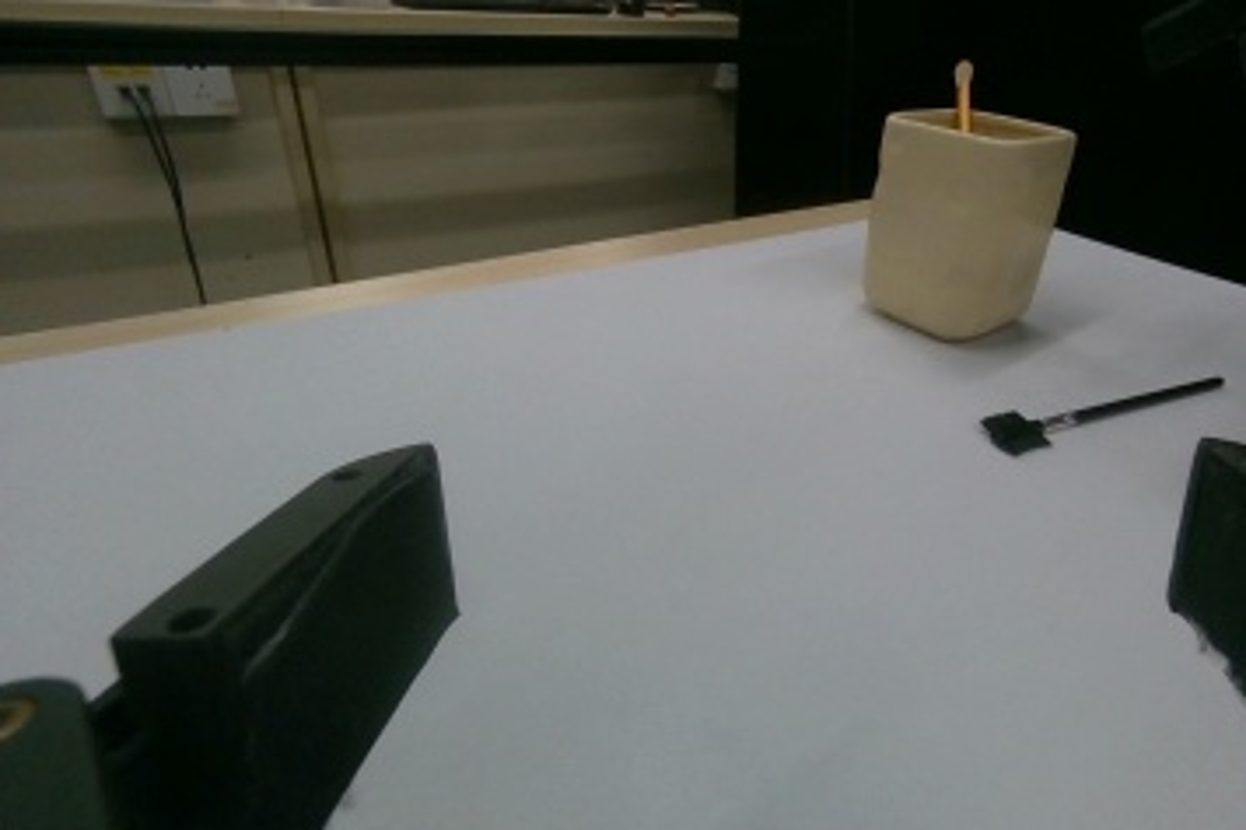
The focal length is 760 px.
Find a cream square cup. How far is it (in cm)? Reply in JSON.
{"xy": [967, 187], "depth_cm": 38.0}
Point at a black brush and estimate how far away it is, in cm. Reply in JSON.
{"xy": [1016, 432], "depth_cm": 33.7}
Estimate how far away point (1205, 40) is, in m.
0.344
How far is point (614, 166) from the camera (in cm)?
172.2
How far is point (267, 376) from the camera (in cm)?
34.0
